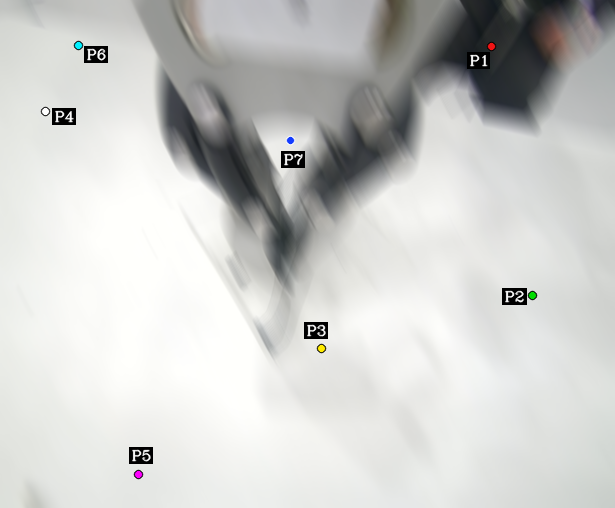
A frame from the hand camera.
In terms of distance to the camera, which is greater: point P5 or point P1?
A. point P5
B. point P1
B
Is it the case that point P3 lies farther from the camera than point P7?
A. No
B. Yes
A
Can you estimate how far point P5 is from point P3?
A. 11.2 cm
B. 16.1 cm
A
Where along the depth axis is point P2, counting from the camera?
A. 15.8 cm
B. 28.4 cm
A
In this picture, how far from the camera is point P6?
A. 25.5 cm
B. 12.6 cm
A
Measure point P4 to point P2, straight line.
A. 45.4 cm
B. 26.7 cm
A
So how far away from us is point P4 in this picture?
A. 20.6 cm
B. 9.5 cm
A
